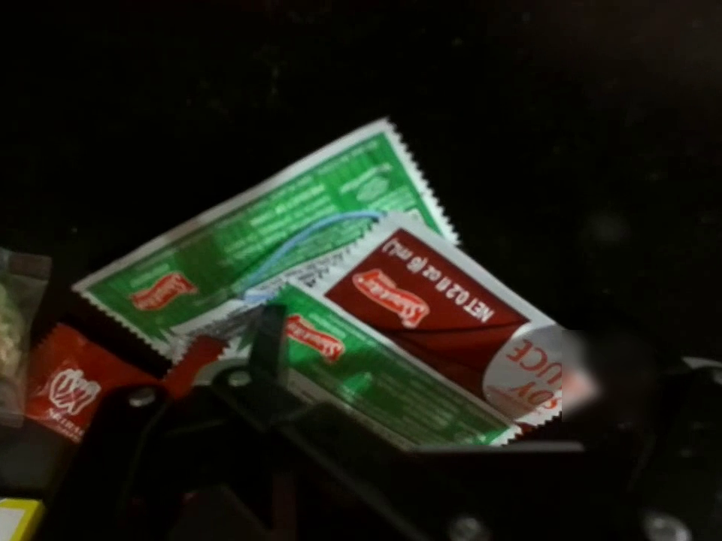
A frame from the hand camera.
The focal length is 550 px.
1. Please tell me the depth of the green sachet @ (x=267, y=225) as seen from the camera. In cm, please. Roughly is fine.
14
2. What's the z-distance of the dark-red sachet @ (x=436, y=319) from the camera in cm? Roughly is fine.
16
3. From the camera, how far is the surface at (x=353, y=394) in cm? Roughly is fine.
17
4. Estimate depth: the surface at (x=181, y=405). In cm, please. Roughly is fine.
11
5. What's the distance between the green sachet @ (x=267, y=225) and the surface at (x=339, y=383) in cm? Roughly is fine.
6
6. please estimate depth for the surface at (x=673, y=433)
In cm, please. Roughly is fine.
9
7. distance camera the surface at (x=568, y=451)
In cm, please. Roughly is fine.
10
